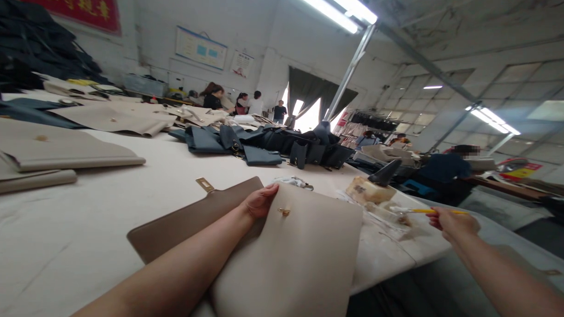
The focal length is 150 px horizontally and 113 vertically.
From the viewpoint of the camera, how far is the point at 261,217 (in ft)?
1.072

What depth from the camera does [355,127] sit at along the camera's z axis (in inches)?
233.87

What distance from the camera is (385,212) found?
47.3cm

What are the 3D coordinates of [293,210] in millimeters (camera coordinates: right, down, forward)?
(22, 128, 268)

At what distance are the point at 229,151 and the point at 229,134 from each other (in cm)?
12.2

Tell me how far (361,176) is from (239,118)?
150.5 centimetres

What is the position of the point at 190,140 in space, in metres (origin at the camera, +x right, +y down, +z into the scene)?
(-0.457, -0.119, 0.740)

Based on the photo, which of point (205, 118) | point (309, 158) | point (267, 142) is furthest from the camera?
point (205, 118)

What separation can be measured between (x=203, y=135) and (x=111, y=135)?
1.261 feet

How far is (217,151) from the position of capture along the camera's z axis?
71.0 cm

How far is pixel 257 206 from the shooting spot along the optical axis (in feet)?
1.053

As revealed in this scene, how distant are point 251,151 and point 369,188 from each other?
22.25 inches

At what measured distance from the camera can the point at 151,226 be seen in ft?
0.730

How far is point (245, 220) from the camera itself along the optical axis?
0.291m

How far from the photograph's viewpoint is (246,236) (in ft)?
0.973

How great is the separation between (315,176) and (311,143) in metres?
0.258

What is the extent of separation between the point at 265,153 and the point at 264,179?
0.295 meters

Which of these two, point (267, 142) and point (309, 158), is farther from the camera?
point (267, 142)

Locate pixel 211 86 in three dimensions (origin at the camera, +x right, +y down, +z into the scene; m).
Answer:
(-1.126, -1.530, 2.374)

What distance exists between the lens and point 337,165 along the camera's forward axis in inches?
36.43

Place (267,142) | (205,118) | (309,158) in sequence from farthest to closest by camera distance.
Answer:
(205,118) > (267,142) > (309,158)

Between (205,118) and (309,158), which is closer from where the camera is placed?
(309,158)
